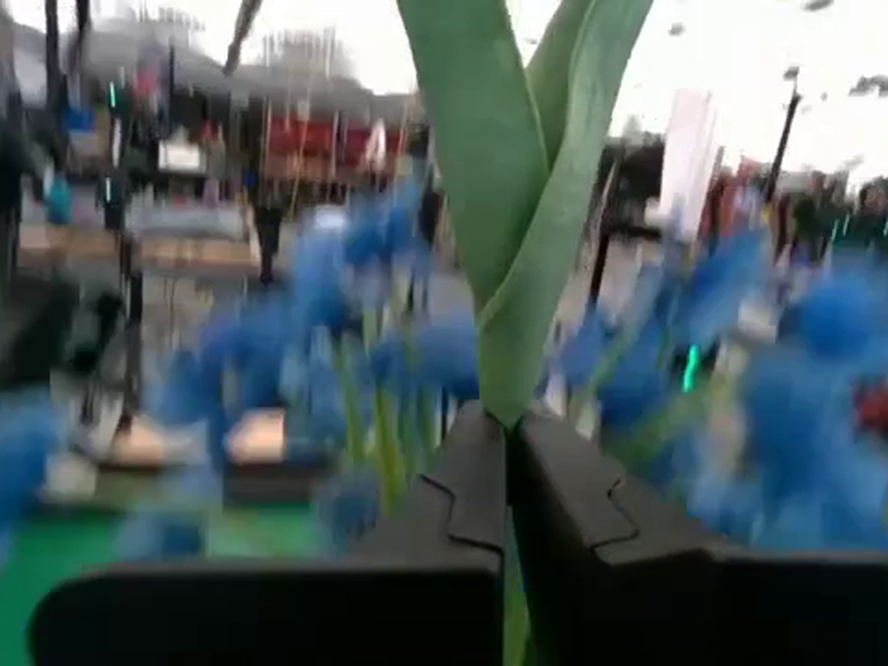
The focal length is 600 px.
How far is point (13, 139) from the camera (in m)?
0.278
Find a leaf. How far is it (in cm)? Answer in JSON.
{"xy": [478, 102], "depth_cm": 9.4}
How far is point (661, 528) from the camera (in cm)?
6.1
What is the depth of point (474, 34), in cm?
9.2
